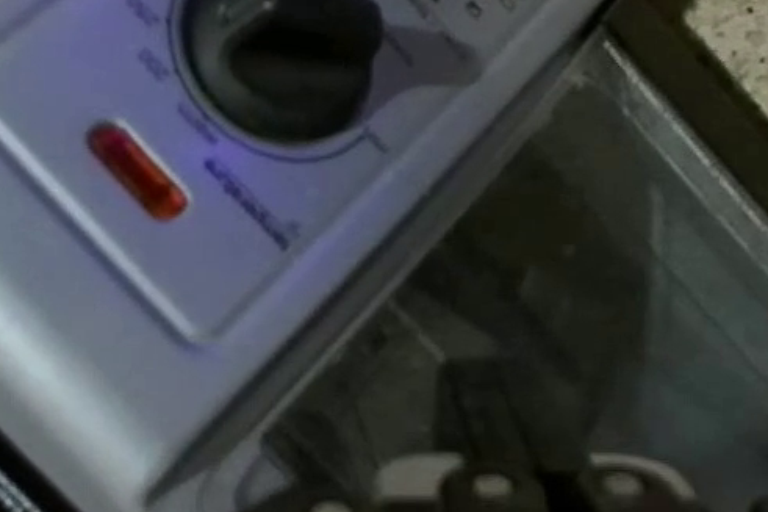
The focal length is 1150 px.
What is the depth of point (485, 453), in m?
0.138
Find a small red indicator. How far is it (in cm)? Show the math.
Position in the image: (119, 152)
Edges: (96, 126), (177, 215)
Span in the image = √((177 − 96)² + (215 − 126)²) = 120 px
True span ≈ 2.0 cm
Distance = focal length × true span / span in the image = 1150 × 2.0 / 120 = 19.2 cm
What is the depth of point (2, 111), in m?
0.190
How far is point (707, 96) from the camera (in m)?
0.304
